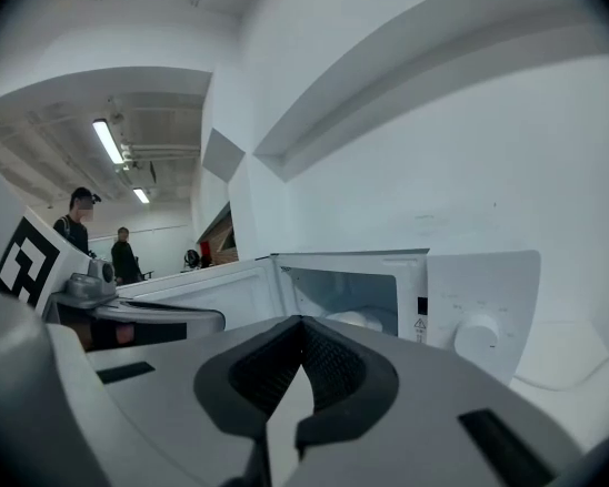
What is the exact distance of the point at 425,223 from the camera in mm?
367

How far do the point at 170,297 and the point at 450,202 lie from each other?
2.074ft

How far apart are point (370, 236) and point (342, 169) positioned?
24.8 centimetres

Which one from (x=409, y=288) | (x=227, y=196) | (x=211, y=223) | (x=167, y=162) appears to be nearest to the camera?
(x=409, y=288)

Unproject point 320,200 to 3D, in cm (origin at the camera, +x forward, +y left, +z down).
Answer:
(63.8, -6.3, -16.9)

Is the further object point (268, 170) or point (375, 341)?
point (268, 170)

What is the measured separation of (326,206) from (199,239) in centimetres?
388.9

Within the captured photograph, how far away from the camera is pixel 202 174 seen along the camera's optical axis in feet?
7.212

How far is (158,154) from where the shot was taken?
207.7cm

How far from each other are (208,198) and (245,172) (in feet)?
5.218

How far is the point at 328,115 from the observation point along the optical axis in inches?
20.52

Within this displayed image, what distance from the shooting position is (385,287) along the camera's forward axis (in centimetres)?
45.1

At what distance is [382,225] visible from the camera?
46.0 cm

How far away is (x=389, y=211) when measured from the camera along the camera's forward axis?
0.437m

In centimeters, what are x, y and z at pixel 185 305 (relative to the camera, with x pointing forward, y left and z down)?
(28.5, 23.6, 12.7)

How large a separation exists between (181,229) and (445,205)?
5.911m

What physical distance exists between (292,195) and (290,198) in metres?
0.021

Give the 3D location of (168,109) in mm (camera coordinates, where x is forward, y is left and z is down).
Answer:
(1500, 1884, -1803)

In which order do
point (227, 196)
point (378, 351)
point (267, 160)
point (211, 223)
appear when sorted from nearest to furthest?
point (378, 351) → point (267, 160) → point (227, 196) → point (211, 223)

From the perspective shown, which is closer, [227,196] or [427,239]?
[427,239]

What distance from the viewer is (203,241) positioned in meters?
3.703

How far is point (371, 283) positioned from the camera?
0.490 meters

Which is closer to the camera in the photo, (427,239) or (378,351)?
(378,351)
